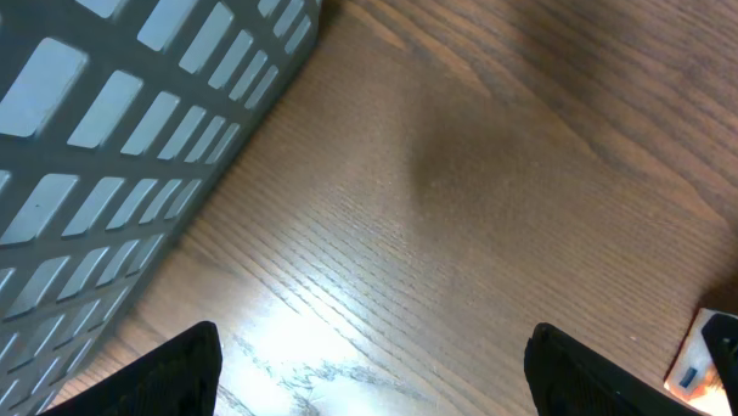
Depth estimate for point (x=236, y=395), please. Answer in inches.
10.3 in

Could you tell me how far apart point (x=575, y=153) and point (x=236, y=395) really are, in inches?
10.6 in

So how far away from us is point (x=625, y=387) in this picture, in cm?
6.3 cm

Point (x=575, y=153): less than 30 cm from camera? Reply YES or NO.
YES

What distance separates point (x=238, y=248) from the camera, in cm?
26.3 cm

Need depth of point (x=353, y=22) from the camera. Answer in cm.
25.8 cm

